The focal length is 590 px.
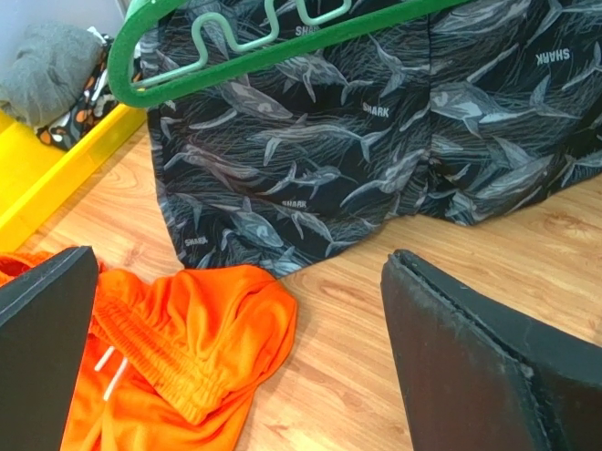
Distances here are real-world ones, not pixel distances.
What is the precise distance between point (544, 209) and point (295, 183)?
0.29m

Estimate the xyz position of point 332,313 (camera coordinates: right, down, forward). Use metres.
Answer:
(0.032, 0.092, 0.635)

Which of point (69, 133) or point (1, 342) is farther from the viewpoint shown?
point (69, 133)

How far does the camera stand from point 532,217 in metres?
0.68

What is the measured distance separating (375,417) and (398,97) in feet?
0.96

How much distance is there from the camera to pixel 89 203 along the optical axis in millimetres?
784

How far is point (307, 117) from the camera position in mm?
539

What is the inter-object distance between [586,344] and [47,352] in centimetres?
9.4

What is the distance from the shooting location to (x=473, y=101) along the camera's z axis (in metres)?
0.54

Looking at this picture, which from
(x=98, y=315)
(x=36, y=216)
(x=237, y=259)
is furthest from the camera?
(x=36, y=216)

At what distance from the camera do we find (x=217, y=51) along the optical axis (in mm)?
463

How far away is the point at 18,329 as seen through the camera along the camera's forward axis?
9.8cm

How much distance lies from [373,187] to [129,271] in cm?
31.3

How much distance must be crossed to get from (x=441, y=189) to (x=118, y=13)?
72.0 cm

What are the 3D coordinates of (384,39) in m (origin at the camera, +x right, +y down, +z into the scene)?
(0.067, -0.152, 0.480)

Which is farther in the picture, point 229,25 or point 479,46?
point 479,46

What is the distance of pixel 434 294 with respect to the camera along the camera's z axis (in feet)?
0.38

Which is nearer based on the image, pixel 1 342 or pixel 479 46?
pixel 1 342

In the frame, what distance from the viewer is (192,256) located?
665 millimetres

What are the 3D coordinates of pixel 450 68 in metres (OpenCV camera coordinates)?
(0.125, -0.134, 0.508)

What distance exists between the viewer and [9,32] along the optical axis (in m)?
0.86

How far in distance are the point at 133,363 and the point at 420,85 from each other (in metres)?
0.38

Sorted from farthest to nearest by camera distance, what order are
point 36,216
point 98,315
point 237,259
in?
point 36,216 > point 237,259 > point 98,315
